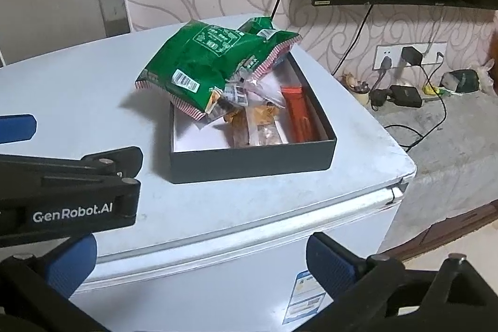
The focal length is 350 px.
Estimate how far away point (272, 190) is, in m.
0.349
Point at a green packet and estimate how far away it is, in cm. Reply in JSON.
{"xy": [193, 68], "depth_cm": 37.6}
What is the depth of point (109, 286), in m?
0.316
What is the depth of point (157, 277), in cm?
32.5
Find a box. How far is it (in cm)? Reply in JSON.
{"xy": [201, 153], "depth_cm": 33.9}
